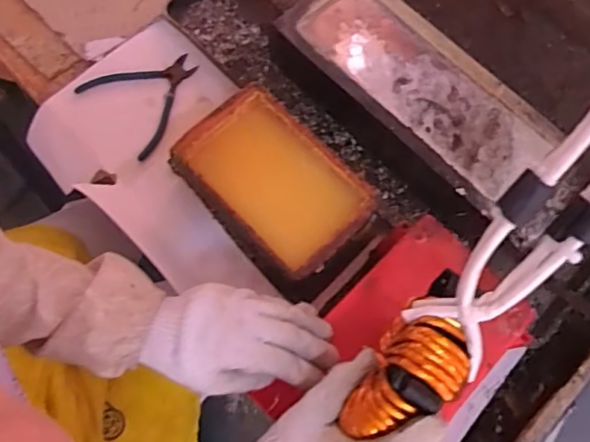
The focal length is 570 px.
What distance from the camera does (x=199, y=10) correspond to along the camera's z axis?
0.732 meters

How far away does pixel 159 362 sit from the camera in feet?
1.498

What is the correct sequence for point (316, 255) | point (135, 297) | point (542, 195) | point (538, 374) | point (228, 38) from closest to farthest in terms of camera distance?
point (542, 195) < point (135, 297) < point (316, 255) < point (538, 374) < point (228, 38)

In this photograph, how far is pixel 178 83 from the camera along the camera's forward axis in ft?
2.274

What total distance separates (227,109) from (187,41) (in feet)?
0.491

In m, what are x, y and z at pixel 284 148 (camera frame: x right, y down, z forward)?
(-0.013, -0.081, 0.625)

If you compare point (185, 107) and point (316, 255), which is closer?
point (316, 255)

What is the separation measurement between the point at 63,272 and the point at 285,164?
266mm

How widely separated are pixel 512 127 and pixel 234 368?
15.69 inches

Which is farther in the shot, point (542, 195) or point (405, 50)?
point (405, 50)

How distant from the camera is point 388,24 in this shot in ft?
2.159

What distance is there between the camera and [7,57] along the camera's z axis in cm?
71.9

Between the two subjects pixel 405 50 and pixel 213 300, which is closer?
pixel 213 300

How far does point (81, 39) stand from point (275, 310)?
1.581ft

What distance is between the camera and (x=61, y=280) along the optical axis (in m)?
0.449

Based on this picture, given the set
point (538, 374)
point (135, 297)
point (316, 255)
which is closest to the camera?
point (135, 297)

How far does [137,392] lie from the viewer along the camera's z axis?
595 millimetres

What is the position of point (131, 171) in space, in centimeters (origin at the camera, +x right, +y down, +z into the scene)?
(-19.1, -5.8, 64.9)

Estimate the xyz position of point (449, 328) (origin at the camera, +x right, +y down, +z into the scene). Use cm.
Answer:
(10.3, 7.2, 39.1)

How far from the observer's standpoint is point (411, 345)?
0.376m

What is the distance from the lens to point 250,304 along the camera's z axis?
18.69 inches

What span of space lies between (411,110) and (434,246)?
6.39 inches

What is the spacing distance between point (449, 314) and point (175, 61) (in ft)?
1.567
